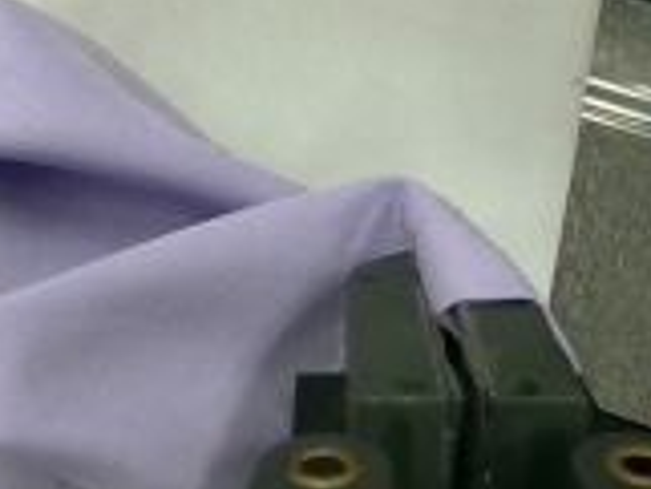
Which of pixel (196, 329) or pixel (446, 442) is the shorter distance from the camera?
Pixel (446, 442).
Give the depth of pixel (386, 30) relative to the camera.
8.4 inches.
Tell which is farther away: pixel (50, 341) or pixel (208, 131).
Pixel (208, 131).
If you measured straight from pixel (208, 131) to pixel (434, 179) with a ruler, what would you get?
1.9 inches.
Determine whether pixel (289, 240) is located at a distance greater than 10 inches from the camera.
Nope.
